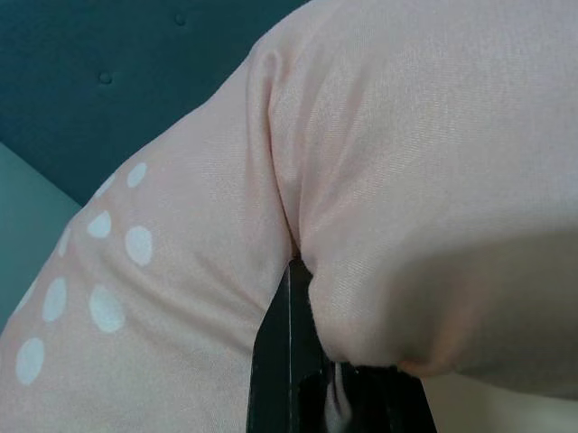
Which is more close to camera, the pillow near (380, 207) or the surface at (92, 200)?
the pillow near (380, 207)

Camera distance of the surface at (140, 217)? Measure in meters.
~0.117 meters

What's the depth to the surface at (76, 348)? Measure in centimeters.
~11.2 centimeters

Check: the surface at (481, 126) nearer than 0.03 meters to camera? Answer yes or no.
no

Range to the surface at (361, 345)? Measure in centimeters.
~6.0 centimeters

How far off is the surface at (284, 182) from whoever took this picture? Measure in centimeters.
~9.6 centimeters

